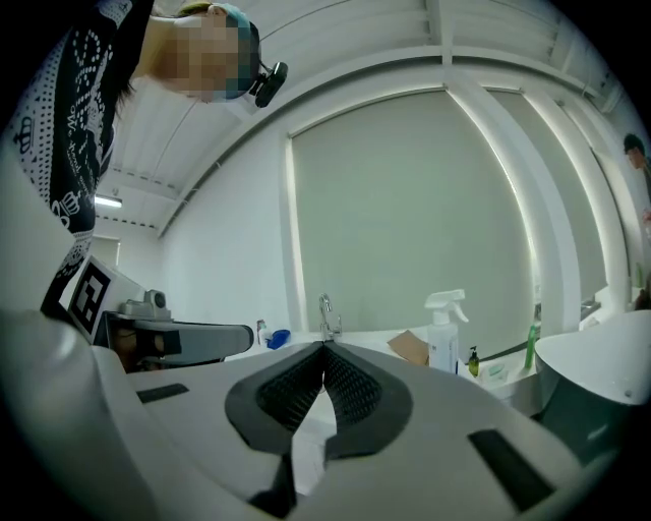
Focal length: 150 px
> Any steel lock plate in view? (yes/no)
no
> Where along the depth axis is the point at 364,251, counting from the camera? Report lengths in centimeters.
90.9
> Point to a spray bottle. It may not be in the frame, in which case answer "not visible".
444,331
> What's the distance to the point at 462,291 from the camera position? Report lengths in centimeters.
20.9
